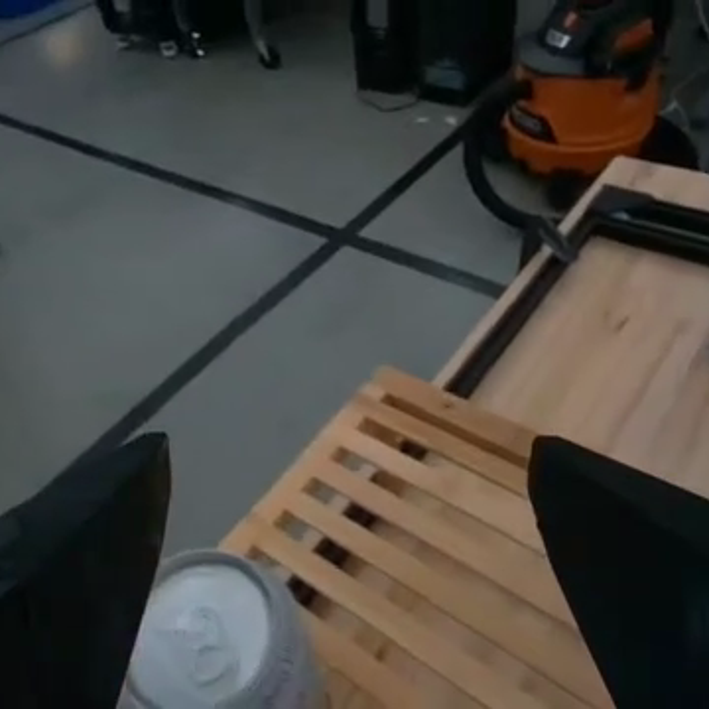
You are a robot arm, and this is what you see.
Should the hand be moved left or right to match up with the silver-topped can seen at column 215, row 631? left
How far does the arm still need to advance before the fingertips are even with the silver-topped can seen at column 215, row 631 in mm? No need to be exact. 63 millimeters
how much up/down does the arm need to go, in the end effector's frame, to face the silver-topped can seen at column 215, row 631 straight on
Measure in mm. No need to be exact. down: 94 millimeters
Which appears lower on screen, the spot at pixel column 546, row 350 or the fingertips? the fingertips
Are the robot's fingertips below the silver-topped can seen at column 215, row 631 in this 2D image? no
